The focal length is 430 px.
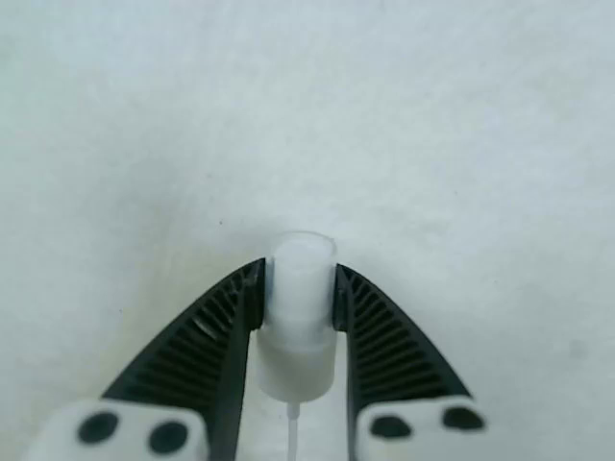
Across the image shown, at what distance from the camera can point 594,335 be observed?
6.67 inches

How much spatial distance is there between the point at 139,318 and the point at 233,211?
0.068 metres

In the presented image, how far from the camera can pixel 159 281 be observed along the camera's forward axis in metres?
0.184

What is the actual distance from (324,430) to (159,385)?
0.132 metres

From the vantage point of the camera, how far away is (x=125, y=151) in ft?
0.552

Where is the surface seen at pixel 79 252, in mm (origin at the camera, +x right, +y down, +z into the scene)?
(-100, 9, 184)

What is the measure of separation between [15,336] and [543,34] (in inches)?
9.85

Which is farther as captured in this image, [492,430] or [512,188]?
[512,188]

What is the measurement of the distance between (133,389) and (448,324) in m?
0.127

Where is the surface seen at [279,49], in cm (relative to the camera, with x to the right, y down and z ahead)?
(-1.3, -6.3, 15.1)

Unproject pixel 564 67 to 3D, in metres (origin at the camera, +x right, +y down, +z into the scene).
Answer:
(0.081, -0.053, 0.142)

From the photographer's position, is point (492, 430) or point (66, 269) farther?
point (66, 269)

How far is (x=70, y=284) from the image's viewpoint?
7.45 inches

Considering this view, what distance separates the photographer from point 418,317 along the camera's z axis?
17.7 cm

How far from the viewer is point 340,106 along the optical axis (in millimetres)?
155

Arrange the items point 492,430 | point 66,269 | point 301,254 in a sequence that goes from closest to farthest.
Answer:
1. point 492,430
2. point 301,254
3. point 66,269

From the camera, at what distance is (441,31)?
0.143 m

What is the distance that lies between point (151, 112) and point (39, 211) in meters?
0.066

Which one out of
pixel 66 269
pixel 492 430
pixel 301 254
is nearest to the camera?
pixel 492 430

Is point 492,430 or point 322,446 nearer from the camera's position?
point 492,430

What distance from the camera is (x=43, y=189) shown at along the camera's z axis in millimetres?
177

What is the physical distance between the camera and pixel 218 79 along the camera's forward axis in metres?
0.157

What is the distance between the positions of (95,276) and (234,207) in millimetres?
70
